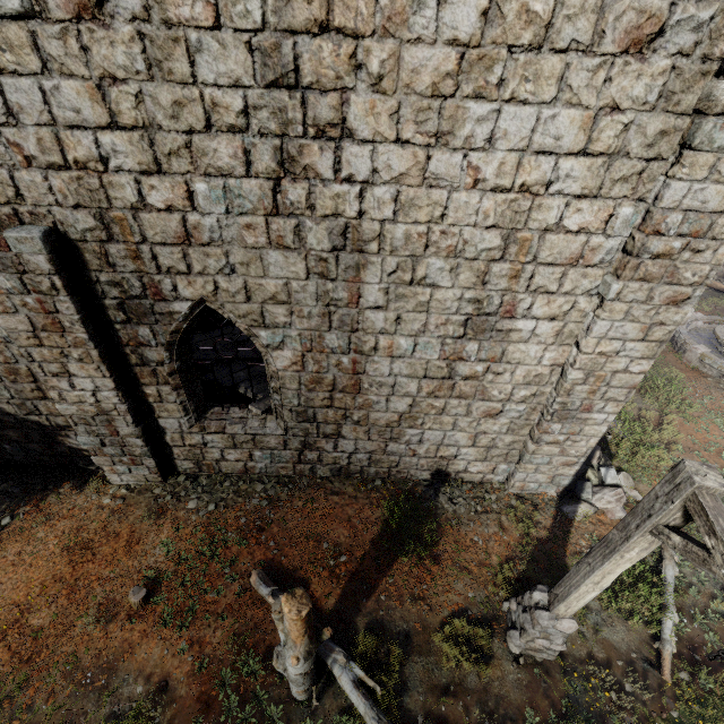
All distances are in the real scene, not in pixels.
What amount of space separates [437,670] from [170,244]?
26.2ft

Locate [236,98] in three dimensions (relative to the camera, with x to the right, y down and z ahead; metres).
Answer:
(-1.44, -3.04, 4.18)

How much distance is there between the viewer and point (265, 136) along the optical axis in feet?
14.5

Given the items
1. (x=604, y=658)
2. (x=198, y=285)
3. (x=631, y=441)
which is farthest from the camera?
(x=631, y=441)

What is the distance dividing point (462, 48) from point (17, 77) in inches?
194

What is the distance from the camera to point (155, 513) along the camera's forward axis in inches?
316

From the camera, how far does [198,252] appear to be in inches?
212

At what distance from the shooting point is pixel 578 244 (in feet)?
17.0

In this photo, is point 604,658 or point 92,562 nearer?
point 604,658

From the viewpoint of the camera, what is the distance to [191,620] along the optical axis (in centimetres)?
650

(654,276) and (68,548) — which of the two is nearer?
(654,276)

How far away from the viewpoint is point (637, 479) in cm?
886

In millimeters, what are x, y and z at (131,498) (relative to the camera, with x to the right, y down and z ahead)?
(-5296, 3136, 8328)

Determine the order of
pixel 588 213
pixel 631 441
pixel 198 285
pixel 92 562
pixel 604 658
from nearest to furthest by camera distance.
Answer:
pixel 588 213 < pixel 198 285 < pixel 604 658 < pixel 92 562 < pixel 631 441

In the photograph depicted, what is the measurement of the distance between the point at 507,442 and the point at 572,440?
49.4 inches

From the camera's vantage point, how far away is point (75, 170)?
4656 millimetres

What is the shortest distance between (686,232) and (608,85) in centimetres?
219

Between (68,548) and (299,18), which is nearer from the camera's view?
(299,18)

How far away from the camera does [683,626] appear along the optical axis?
657cm

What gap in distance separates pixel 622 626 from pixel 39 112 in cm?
1170

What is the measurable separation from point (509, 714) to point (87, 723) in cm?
645

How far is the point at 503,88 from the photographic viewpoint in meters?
4.08

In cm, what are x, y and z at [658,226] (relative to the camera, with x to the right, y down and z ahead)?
(389, -177, 474)
